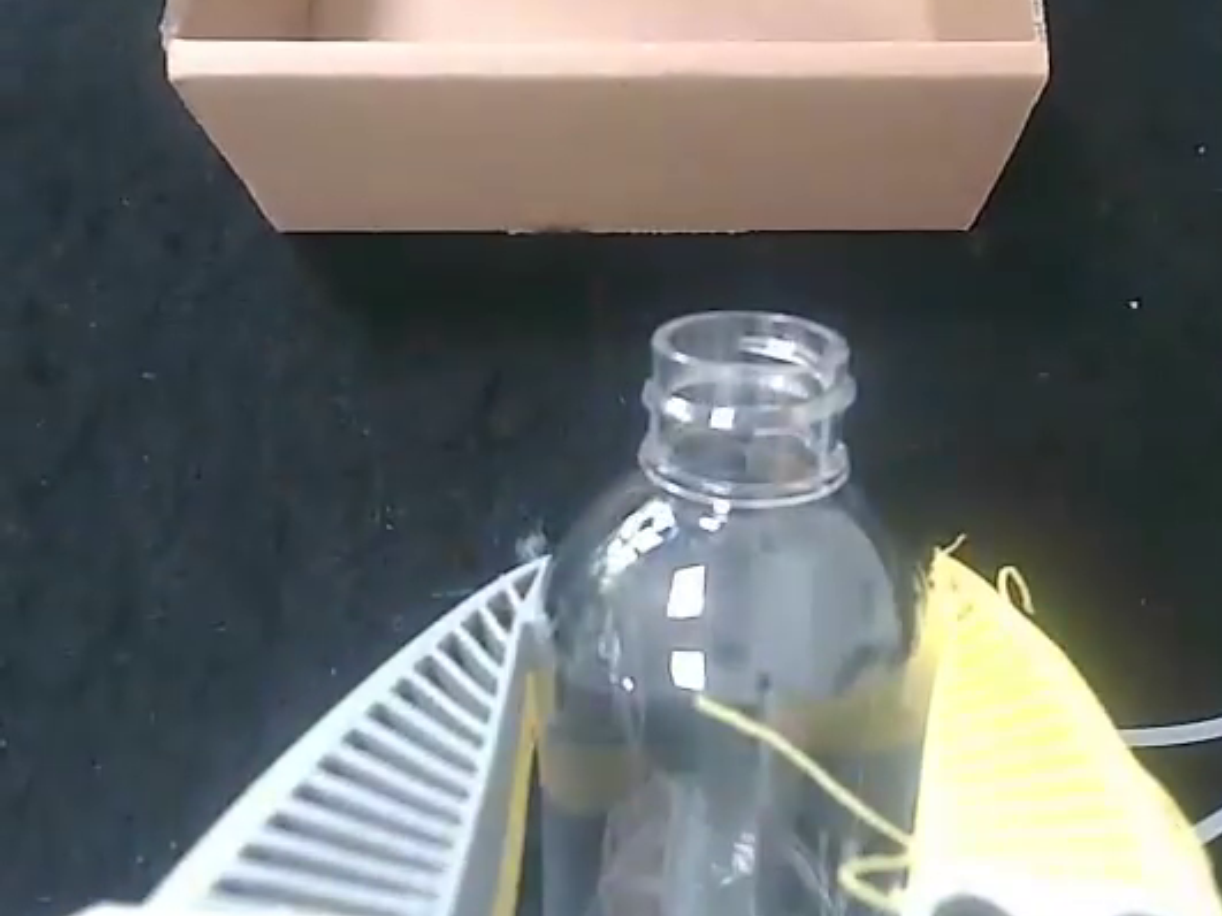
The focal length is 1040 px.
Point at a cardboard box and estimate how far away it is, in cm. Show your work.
Location: (604, 130)
Endpoints: (166, 67), (1048, 67)
Size in the image = 1048 - 166 = 882 px
Real size ~ 15.8 cm
Distance = focal length * real size / size in the image = 1040 * 15.8 / 882 = 18.6 cm
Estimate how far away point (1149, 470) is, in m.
0.227
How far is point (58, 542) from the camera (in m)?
0.213
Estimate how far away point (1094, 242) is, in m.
0.251
